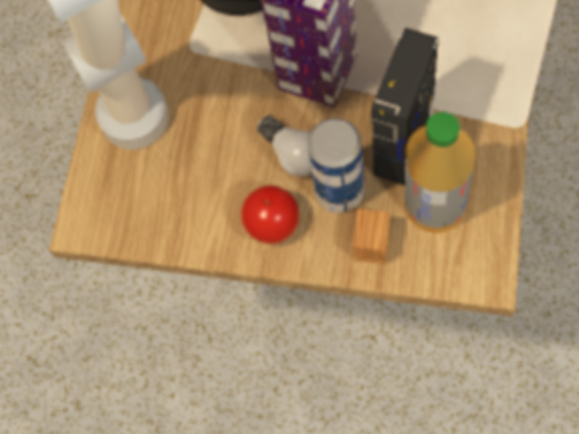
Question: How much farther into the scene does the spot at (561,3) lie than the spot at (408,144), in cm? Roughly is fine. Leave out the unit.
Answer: 102

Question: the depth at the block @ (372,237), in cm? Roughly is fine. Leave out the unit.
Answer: 116

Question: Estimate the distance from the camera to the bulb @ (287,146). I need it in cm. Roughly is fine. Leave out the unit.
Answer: 120

